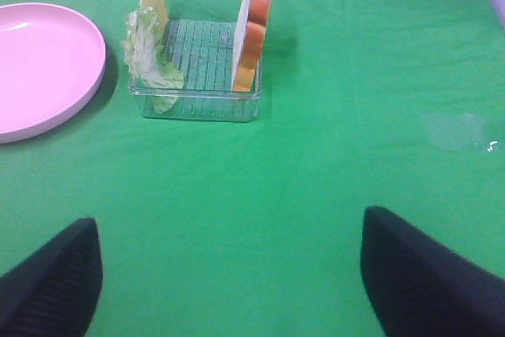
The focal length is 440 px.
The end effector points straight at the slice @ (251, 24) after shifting 1.3 in to the right and 0.7 in up.
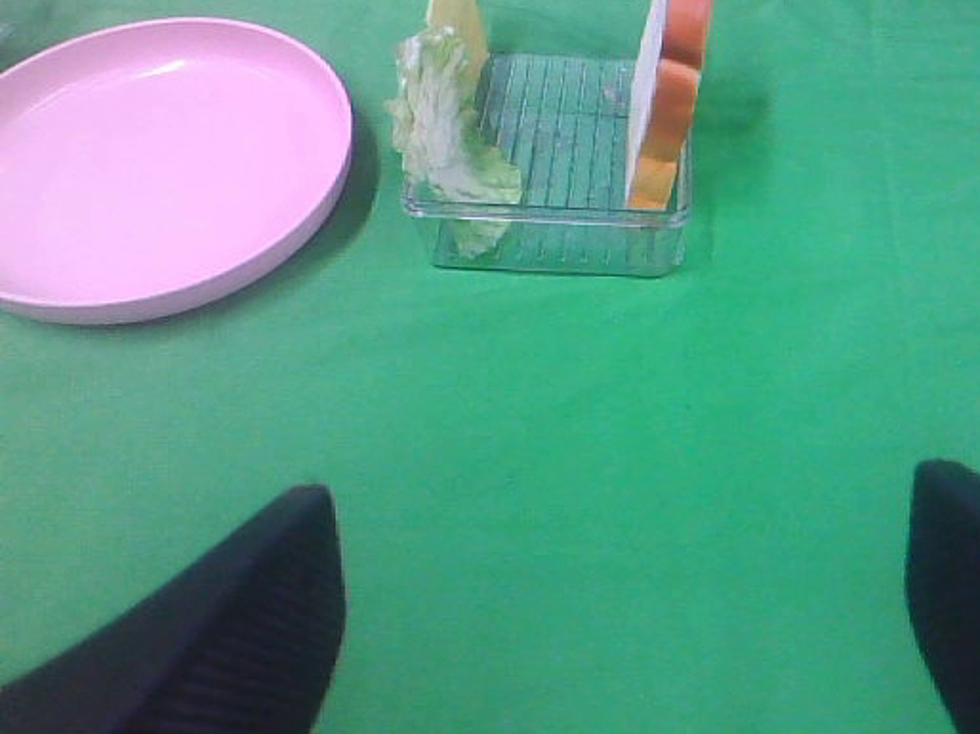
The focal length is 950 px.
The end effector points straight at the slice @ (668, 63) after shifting 1.3 in to the right and 0.7 in up.
